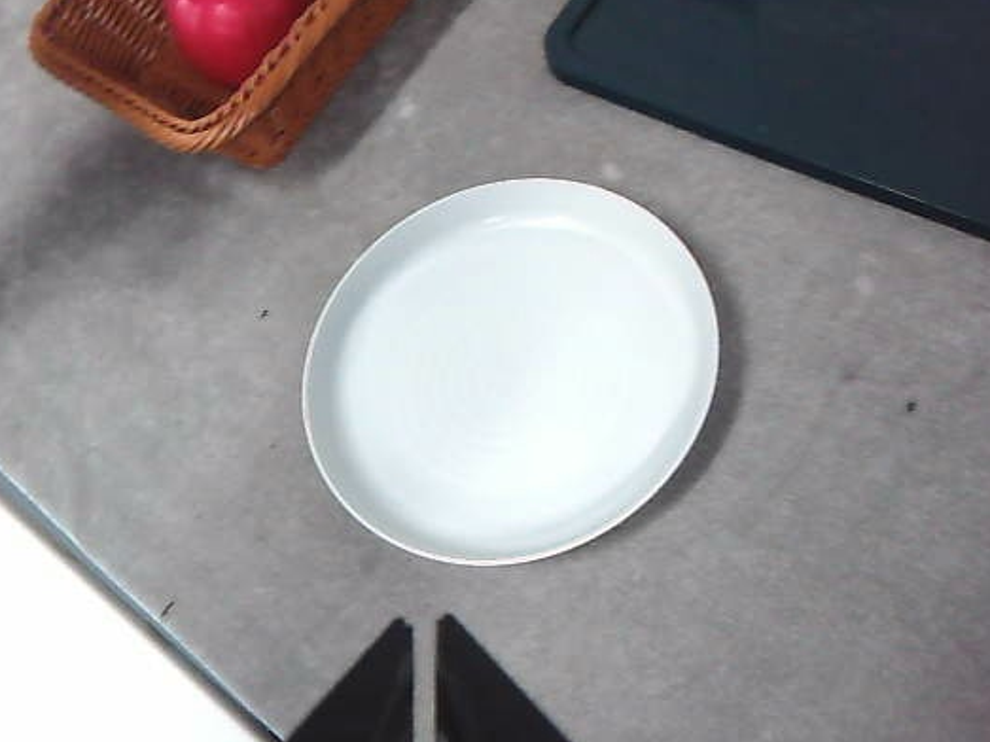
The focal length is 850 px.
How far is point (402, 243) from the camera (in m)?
0.419
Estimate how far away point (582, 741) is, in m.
0.325
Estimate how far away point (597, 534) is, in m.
0.335
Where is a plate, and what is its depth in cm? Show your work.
Position in the image: (512, 358)
Opposite edges: (361, 521), (661, 221)
Size in pixels = sqrt((661 - 361)^2 + (521 - 221)^2) = 424 px
True size: about 18.5 cm
Depth = focal length * true size / size in pixels = 850 * 18.5 / 424 = 37.1 cm
